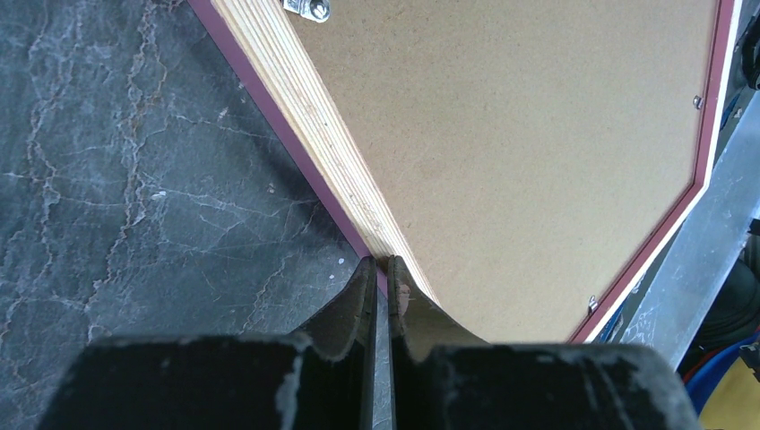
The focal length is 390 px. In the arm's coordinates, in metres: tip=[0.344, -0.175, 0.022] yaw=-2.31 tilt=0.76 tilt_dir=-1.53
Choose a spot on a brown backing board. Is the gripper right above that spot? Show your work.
Brown backing board: pixel (521, 116)
Where the gripper would land: (358, 248)
Error right in the image ≈ 0.098 m
Error up in the image ≈ 0.047 m
Image right, in the arm's axes = (cos(yaw), sin(yaw)) = (cos(-2.31), sin(-2.31)) = (-0.674, -0.739)
Image up, in the arm's axes = (-sin(yaw), cos(yaw)) = (0.739, -0.674)
Move = error right × image right + error up × image up = 0.098 × (-0.674, -0.739) + 0.047 × (0.739, -0.674) = (-0.031, -0.104) m
Goal = tip + move = (0.344, -0.175) + (-0.031, -0.104) = (0.313, -0.279) m
Length of the move = √((-0.031)² + (-0.104)²) = 0.109 m
Lined up (within 0.02 m)? 0.109 ≥ 0.02, so no
